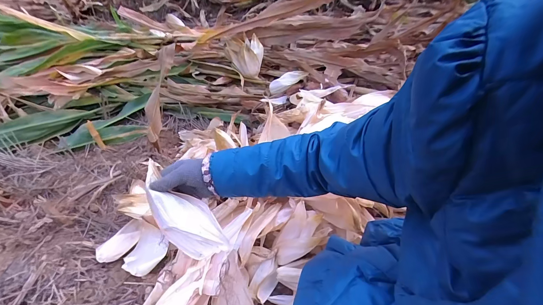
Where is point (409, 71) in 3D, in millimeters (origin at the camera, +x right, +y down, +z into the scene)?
(613, -362, 1104)

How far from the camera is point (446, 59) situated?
0.431 feet

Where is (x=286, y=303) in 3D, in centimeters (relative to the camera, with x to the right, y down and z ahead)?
(3.2, 33.0, 54.2)

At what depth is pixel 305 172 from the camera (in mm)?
367

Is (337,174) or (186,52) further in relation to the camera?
(186,52)

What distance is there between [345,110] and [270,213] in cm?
43.4

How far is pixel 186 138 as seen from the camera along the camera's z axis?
1.12 m

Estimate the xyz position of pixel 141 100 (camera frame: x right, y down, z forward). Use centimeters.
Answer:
(-62.7, -25.1, 119.4)

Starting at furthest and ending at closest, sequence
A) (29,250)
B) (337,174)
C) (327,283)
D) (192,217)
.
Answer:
(29,250) > (192,217) > (327,283) > (337,174)

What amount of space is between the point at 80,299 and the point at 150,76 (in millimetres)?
998

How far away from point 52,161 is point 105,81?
17.56 inches

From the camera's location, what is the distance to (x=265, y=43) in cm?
131.0

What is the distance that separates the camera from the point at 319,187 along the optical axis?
0.37 m

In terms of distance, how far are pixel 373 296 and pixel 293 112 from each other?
0.59 m

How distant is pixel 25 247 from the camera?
2.566 feet

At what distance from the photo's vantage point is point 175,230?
397 millimetres

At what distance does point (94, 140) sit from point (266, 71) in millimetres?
863

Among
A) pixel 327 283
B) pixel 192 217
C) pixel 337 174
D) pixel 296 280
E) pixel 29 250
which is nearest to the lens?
pixel 337 174

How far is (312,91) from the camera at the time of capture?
2.945 ft

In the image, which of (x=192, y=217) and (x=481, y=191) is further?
(x=192, y=217)

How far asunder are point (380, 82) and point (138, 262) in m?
1.13

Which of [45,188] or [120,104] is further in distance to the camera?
[120,104]

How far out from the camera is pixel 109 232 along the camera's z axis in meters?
0.82
